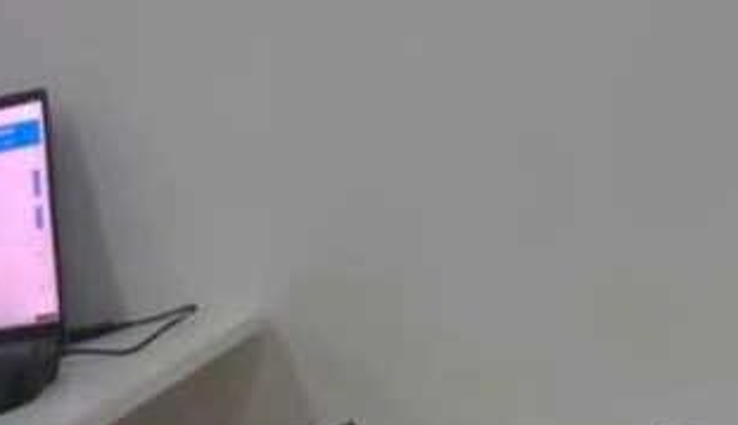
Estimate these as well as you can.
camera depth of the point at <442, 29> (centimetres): 71
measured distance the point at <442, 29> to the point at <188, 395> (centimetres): 45
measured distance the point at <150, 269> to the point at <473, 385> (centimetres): 35
